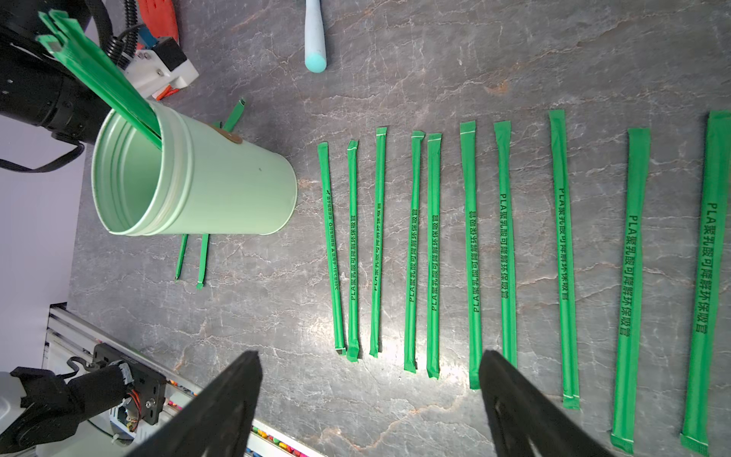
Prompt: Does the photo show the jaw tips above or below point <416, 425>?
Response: above

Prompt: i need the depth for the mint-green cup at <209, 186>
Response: 22.3 cm

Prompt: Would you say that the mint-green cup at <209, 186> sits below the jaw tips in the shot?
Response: no

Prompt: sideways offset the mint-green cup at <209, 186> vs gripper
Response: left by 13.9 cm

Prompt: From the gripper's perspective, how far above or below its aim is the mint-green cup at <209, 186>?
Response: up by 1.4 cm

